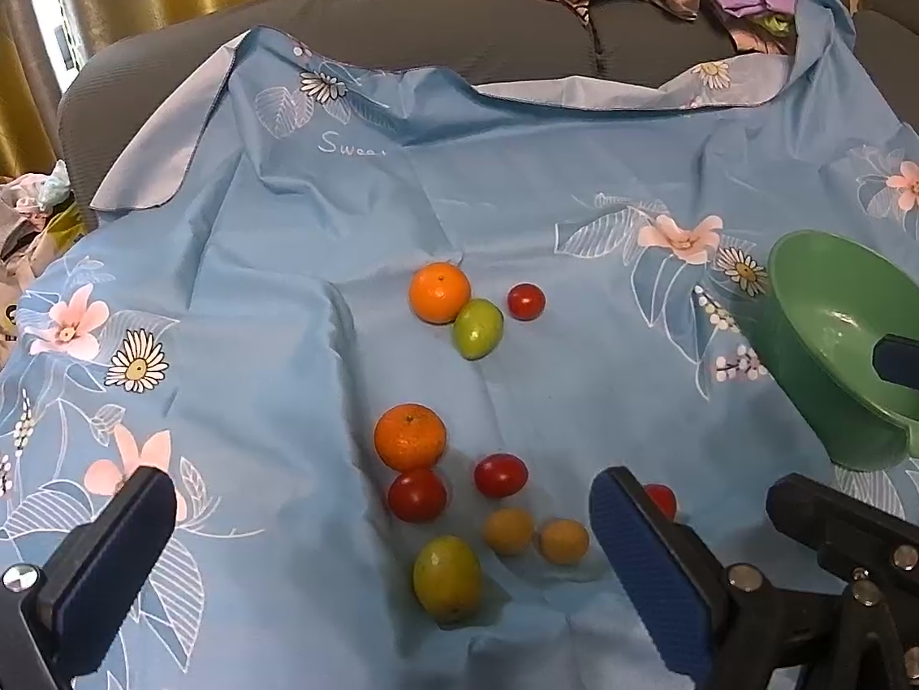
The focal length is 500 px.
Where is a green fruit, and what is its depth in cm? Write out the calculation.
Location: (479, 324)
Endpoints: (457, 348), (498, 307)
Size in the image = sqrt((498 - 457)^2 + (348 - 307)^2) = 58 px
Real size ≈ 4.1 cm
Distance = focal length * real size / size in the image = 500 * 4.1 / 58 = 35.3 cm
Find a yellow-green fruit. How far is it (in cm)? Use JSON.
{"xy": [506, 530], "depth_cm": 23.9}
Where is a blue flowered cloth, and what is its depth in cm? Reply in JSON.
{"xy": [231, 336], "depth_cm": 36.8}
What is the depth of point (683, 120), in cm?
57.7
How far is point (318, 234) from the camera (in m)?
0.46
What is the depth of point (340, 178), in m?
0.53
